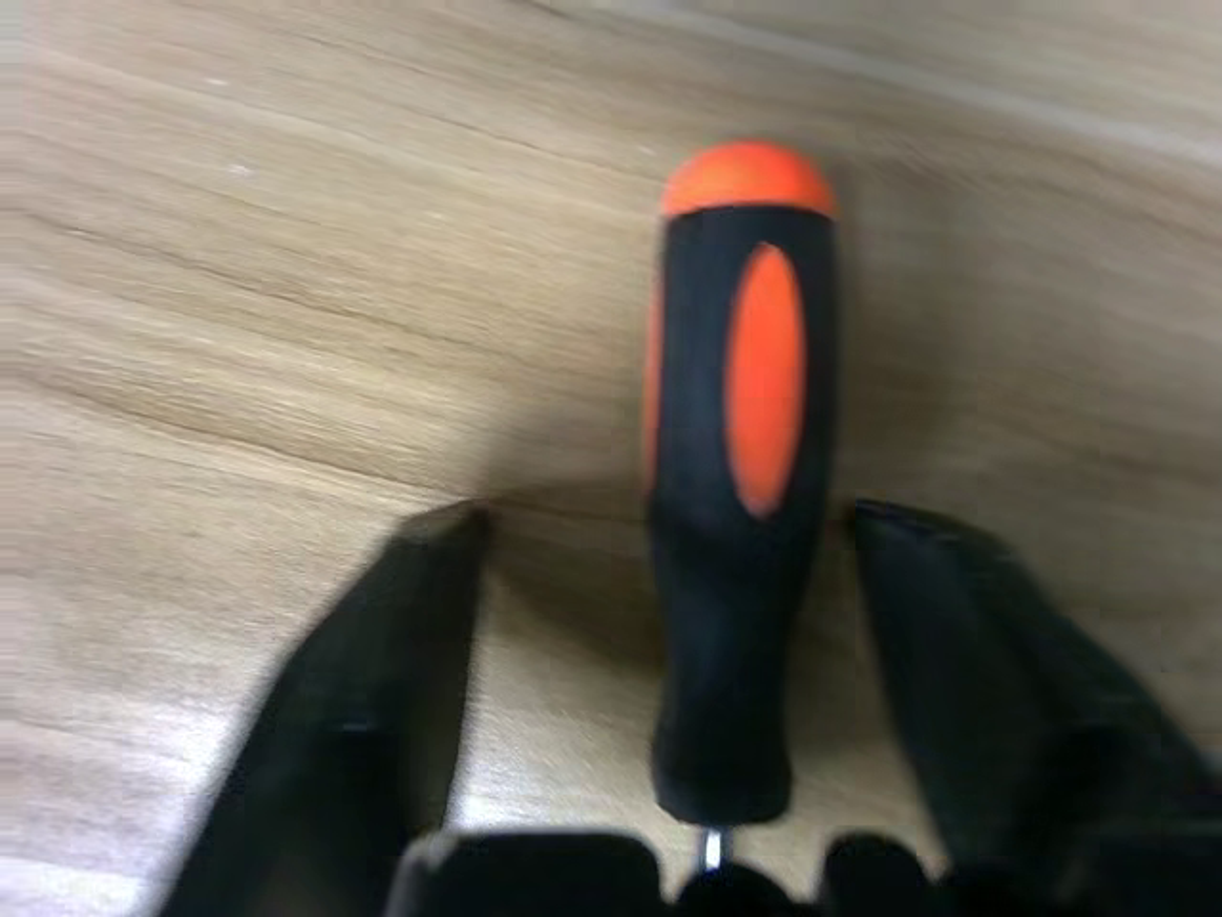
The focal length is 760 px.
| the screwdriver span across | 0.02 m. |
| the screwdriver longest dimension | 0.09 m. |
